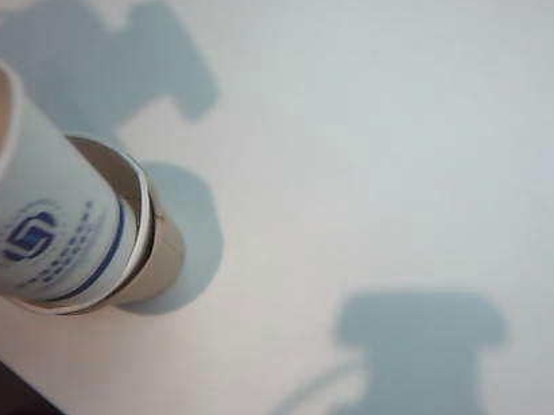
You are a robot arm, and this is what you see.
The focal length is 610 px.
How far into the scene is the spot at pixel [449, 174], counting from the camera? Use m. 0.360m.
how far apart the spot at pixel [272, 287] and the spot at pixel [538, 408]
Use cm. 16.1cm.
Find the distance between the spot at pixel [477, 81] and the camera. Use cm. 37.1cm.
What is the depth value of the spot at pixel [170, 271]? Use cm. 32.9cm.
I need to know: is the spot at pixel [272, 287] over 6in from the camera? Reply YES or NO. YES.
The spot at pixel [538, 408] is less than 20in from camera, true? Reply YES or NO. YES.
